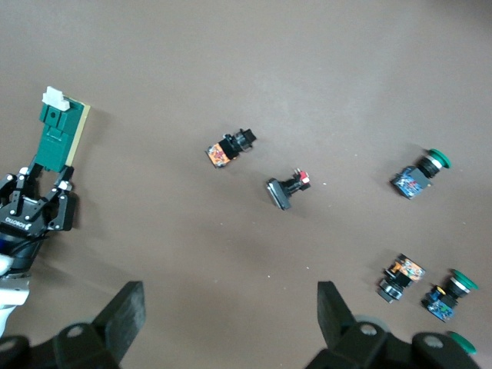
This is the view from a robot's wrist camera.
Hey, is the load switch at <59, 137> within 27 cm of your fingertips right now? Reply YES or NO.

NO

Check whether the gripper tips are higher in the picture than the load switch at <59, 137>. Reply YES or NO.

NO

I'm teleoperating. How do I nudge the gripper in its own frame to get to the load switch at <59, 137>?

left 28.9 cm; up 10.0 cm; forward 32.6 cm

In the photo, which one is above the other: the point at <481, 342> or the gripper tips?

the gripper tips

